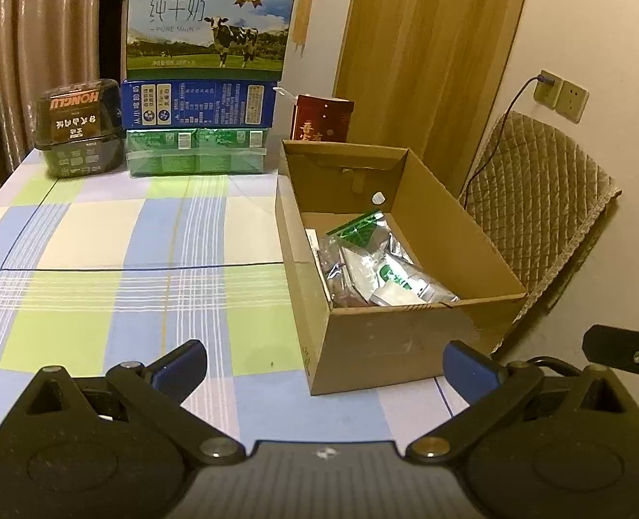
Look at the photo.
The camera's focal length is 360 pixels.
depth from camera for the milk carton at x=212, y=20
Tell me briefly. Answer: Maybe 43.6cm.
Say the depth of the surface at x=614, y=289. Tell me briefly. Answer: 59.5cm from the camera.
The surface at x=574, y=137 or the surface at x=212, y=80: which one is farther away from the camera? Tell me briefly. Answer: Probably the surface at x=574, y=137.
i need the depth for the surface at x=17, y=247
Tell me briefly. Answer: Depth: 39.9cm.
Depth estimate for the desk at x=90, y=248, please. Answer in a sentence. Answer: That's 43.2cm.
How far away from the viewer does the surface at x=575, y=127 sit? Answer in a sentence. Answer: The surface at x=575, y=127 sits about 64.1cm away.
